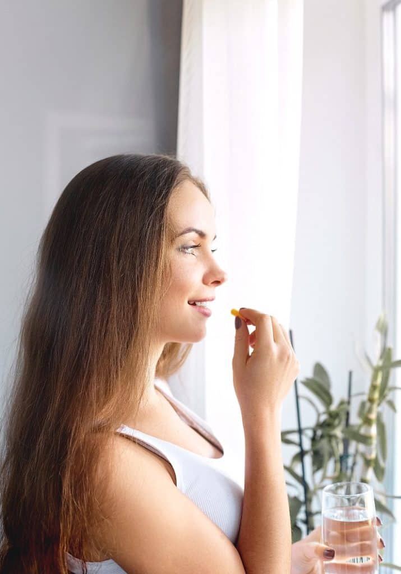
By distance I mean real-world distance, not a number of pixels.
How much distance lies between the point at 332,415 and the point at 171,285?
75 centimetres

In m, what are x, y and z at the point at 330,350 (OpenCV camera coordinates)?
(0.39, 0.19, 1.87)

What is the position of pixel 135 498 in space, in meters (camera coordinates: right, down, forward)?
(-0.08, 0.26, 0.76)

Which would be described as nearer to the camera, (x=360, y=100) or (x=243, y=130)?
(x=243, y=130)

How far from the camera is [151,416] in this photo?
975 millimetres

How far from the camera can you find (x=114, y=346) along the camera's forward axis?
0.84 m

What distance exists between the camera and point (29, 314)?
3.10 ft

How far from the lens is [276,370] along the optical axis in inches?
35.7

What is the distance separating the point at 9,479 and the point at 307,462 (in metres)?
1.16

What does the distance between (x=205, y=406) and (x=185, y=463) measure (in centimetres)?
58

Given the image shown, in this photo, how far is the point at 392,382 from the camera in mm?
1829

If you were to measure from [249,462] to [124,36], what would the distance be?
3.85 feet

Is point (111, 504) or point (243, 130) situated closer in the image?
point (111, 504)

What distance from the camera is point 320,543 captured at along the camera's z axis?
3.00 feet

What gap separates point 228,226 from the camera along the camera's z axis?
1371mm

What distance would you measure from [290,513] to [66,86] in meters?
1.17

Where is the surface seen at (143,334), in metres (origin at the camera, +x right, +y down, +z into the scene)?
(-0.08, 0.07, 0.86)

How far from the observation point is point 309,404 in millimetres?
1863

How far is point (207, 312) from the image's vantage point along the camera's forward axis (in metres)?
0.94

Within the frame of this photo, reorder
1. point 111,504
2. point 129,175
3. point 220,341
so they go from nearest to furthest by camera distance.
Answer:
point 111,504 → point 129,175 → point 220,341

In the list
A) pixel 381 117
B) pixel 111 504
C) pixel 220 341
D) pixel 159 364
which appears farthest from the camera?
pixel 381 117

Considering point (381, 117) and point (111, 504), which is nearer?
point (111, 504)

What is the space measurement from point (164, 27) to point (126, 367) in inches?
43.5
